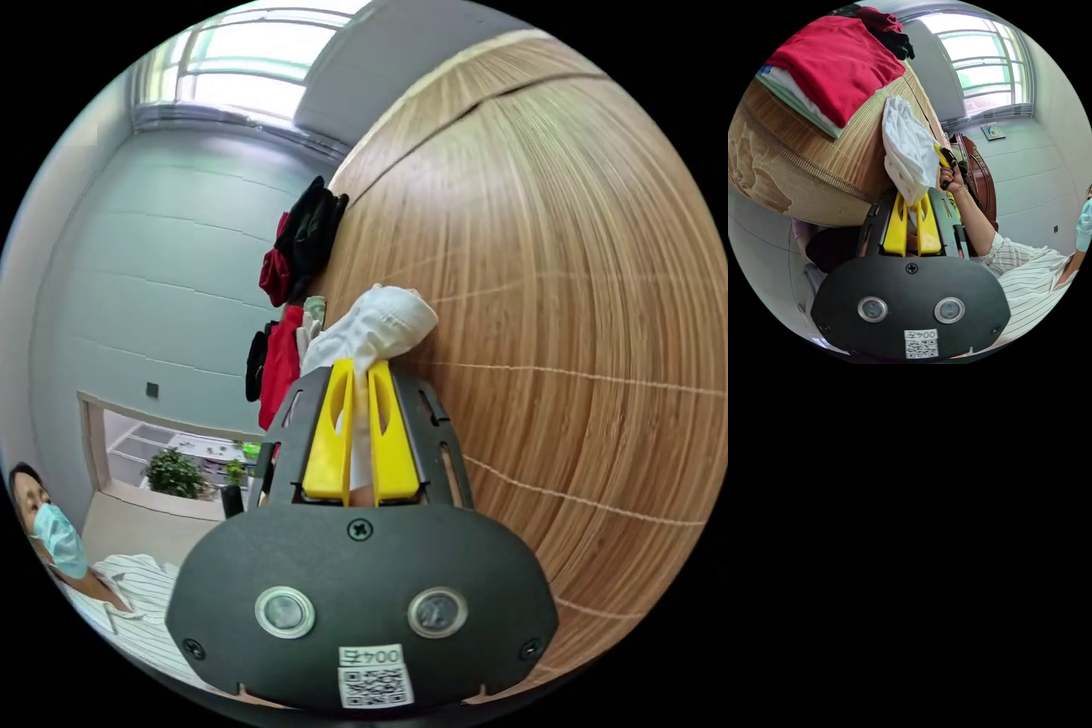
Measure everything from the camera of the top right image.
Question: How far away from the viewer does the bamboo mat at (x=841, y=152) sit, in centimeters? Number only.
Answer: 16.0

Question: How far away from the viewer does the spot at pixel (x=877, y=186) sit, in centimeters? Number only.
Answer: 22.5

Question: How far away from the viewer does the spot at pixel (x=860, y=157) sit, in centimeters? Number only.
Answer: 19.7

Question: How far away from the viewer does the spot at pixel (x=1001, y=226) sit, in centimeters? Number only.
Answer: 153.7

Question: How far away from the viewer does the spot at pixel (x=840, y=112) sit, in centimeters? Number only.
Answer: 10.9

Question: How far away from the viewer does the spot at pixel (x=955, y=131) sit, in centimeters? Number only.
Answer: 294.5

